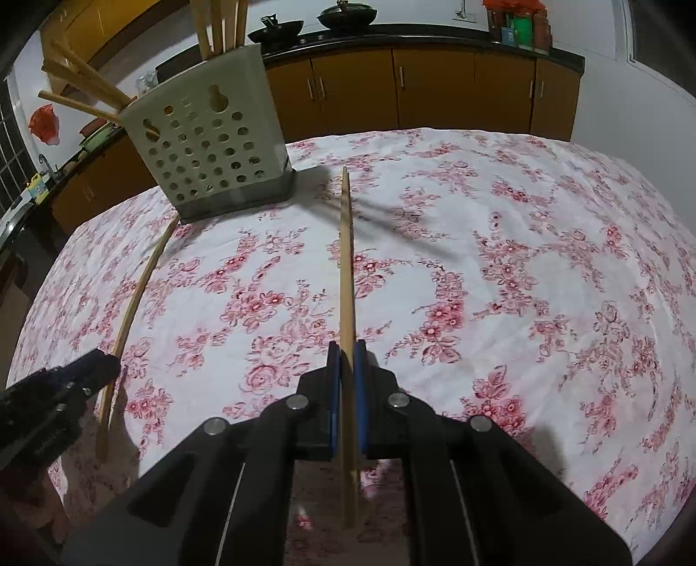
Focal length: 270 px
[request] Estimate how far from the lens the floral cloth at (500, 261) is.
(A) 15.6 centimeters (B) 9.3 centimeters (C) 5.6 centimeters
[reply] A
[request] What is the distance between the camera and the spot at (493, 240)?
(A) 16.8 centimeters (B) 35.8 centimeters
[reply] A
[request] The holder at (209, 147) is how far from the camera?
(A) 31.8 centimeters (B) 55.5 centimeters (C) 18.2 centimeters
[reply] C
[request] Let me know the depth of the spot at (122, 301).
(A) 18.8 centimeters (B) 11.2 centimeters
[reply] A
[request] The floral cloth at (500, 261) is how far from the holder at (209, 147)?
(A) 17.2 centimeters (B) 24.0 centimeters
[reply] B
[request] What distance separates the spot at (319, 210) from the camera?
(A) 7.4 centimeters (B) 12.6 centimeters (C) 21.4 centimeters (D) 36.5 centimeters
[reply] C
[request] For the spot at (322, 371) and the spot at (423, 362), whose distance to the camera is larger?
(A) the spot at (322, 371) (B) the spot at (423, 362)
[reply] B
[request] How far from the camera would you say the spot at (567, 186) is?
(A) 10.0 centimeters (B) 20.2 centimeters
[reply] B
